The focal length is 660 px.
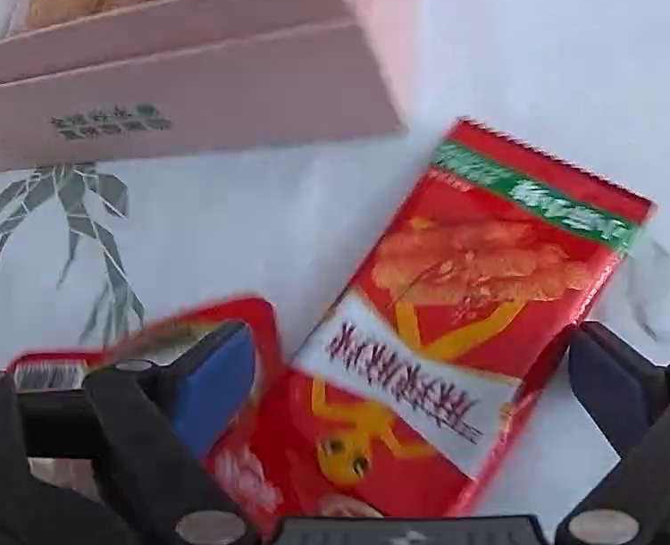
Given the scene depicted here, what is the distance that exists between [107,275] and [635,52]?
0.616 feet

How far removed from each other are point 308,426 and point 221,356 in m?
0.04

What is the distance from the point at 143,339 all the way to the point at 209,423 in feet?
0.29

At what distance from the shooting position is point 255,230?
0.668ft

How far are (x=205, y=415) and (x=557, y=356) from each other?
0.08 m

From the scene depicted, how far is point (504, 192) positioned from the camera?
16.2 centimetres

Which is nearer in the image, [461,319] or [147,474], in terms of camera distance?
[147,474]

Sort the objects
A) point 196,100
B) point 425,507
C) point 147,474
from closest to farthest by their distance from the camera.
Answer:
1. point 147,474
2. point 425,507
3. point 196,100

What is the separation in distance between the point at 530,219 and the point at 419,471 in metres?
0.07

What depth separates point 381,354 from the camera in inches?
6.07

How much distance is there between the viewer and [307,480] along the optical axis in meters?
0.15

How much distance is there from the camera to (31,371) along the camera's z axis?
0.650 feet

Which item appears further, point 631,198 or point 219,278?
point 219,278

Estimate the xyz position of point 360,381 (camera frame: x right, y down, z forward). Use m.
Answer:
(0.006, 0.025, 0.153)

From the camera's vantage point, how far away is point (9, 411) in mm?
80

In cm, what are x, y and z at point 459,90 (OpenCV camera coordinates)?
(3.9, -5.7, 20.1)

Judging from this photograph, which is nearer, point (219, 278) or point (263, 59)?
point (263, 59)

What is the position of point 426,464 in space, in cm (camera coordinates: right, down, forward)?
(1.9, 4.2, 14.0)

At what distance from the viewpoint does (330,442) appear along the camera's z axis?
15.0cm

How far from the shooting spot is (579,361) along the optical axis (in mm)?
123

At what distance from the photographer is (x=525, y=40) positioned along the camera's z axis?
202 mm

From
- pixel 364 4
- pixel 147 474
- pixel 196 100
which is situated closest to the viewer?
pixel 147 474

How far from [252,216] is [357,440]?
0.282 ft
